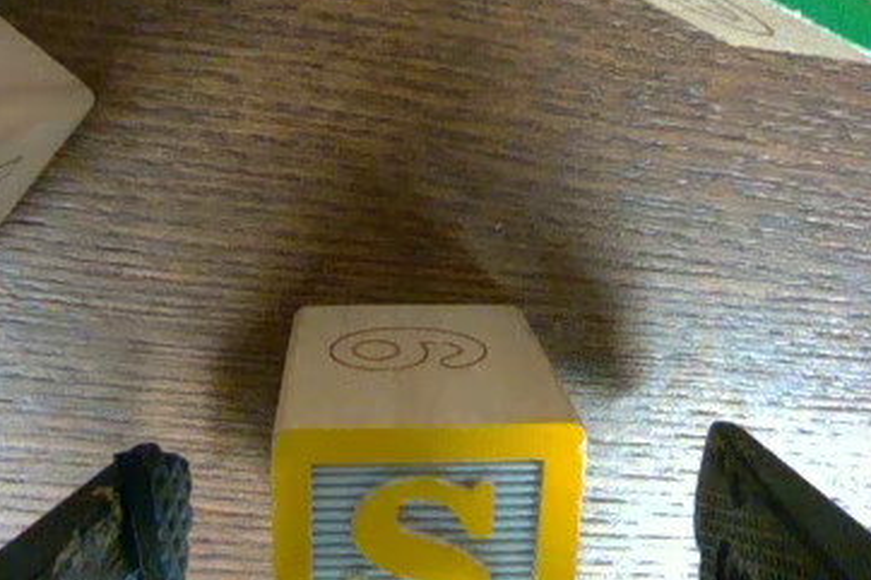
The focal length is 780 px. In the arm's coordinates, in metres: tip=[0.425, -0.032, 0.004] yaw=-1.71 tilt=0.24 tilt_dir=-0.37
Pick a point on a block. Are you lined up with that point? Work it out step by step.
Block: pixel (427, 422)
Spot straight below the gripper: (407, 484)
Offset right in the image ~ 0.000 m
Offset up in the image ~ 0.018 m
Image right, in the arm's axes = (cos(yaw), sin(yaw)) = (cos(-1.71), sin(-1.71)) = (-0.139, -0.990)
Image up, in the arm's axes = (-sin(yaw), cos(yaw)) = (0.990, -0.139)
Move = offset right * image right + offset up * image up = 0.000 * (-0.139, -0.990) + 0.018 * (0.990, -0.139) = (0.018, -0.003) m
Target = tip + move = (0.425, -0.032) + (0.018, -0.003) = (0.443, -0.035) m
Length of the move = sqrt(0.018**2 + (-0.003)**2) = 0.018 m
Lined up (within 0.02 m)? 0.018 < 0.02, so yes
